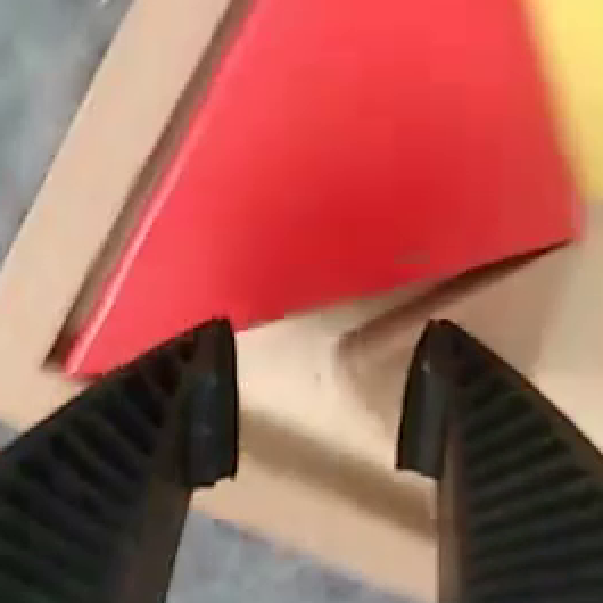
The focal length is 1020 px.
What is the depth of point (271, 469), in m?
0.137
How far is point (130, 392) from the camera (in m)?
0.109
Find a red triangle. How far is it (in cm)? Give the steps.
Location: (367, 151)
Endpoints: (244, 21), (574, 190)
Size in pixels = √((574 − 244)² + (190 − 21)²) = 371 px
Physical size ≈ 4.5 cm
Distance from the camera = focal length × physical size ÷ size in pixels = 1020 × 4.5 ÷ 371 = 12.4 cm
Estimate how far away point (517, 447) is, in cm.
10.2
